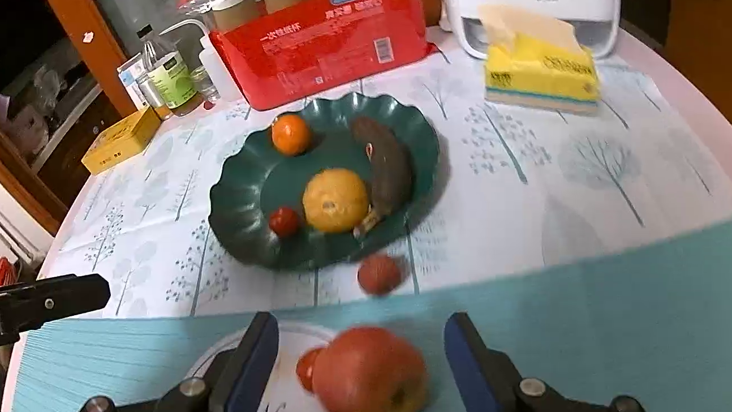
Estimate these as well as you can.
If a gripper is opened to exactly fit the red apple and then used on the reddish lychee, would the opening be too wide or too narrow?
Too wide
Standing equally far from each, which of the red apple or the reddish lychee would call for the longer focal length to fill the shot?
The reddish lychee
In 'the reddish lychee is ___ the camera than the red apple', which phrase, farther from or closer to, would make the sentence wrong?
Closer to
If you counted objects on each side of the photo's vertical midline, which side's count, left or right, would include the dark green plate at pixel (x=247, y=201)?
Left
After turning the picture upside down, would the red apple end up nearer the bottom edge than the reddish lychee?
No
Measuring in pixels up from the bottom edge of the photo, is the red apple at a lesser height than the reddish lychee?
Yes
